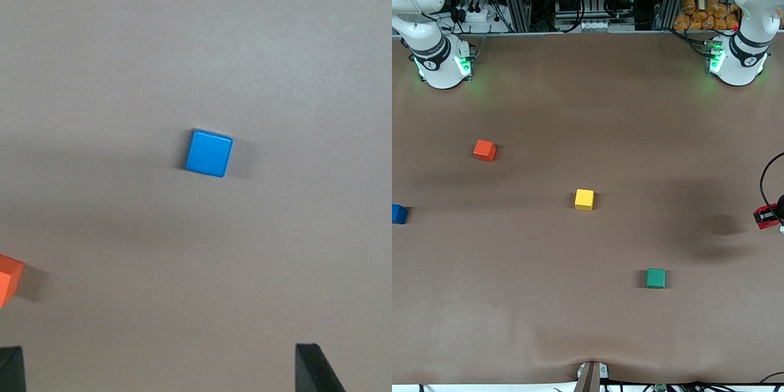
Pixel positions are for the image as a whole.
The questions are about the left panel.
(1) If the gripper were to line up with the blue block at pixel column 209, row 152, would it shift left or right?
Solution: right
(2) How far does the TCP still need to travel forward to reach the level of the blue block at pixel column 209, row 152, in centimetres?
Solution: 41.6
